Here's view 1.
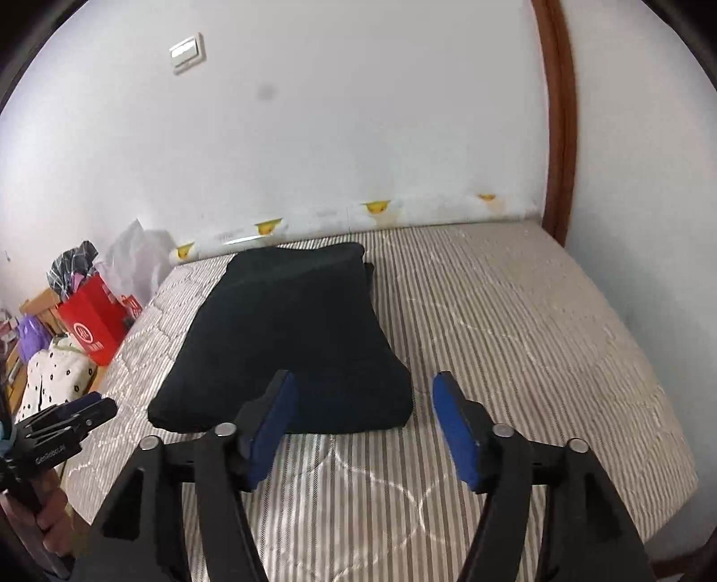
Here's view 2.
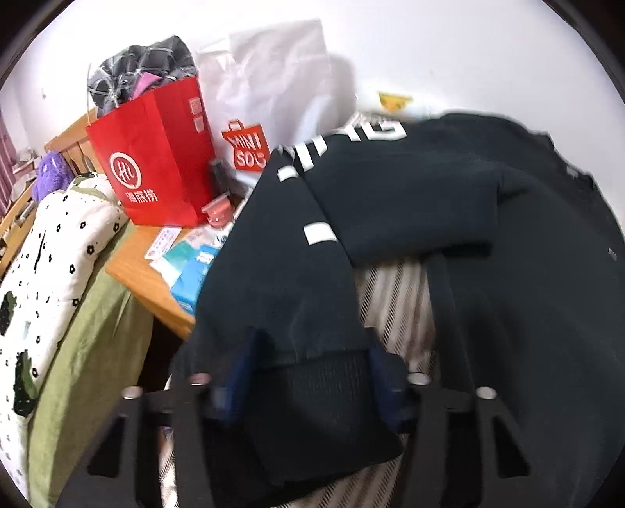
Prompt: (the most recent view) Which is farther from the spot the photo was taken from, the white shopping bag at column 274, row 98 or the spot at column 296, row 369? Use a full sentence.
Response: The white shopping bag at column 274, row 98 is more distant.

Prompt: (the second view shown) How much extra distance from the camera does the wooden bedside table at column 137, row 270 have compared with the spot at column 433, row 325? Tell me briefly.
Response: Looks like 255 millimetres.

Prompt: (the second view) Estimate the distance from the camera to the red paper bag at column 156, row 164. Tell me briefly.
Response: 309 millimetres, roughly.

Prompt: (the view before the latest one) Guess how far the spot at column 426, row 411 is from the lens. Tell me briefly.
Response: 256 millimetres.

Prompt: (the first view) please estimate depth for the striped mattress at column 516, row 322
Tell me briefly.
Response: I'd say 319 millimetres.

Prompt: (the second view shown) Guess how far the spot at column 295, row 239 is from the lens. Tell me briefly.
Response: I'd say 138 millimetres.

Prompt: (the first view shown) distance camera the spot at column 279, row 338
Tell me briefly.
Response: It's roughly 268 millimetres from the lens.

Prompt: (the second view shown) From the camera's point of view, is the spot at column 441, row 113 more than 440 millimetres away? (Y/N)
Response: N.

